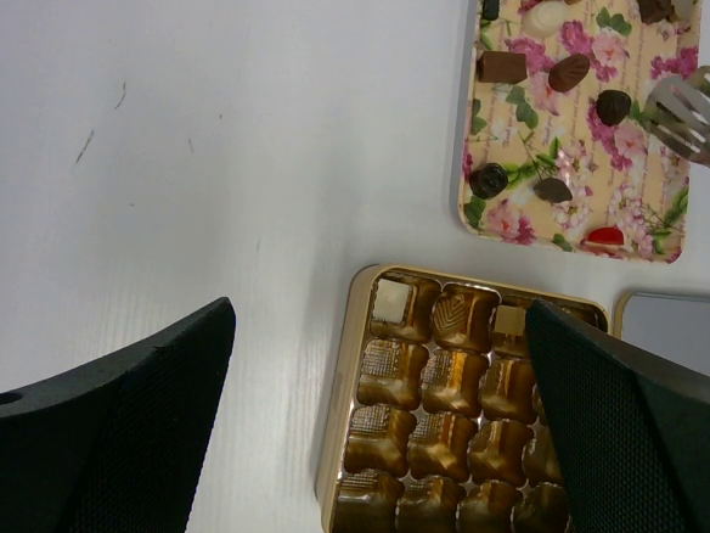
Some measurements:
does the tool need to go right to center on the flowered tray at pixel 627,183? Yes
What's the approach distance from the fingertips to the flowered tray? About 22.5 cm
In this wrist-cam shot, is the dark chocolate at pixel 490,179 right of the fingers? Yes
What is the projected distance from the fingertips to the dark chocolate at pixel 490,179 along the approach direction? About 19.2 cm
